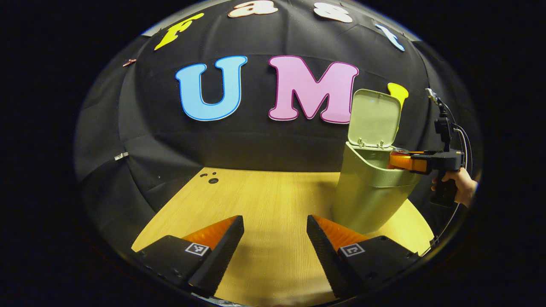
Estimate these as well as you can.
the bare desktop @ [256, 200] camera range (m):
0.510
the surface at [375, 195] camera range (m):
0.225
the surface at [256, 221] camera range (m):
0.407
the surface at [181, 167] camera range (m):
0.676
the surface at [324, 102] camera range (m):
0.460
